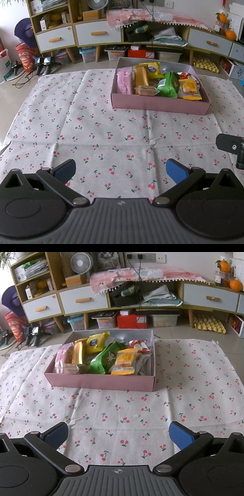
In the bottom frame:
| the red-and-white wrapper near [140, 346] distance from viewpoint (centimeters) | 36 |
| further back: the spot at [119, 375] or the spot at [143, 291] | spot at [143, 291] |
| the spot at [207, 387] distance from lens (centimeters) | 31 |
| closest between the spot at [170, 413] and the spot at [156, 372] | spot at [170, 413] |
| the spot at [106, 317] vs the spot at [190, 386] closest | spot at [190, 386] |
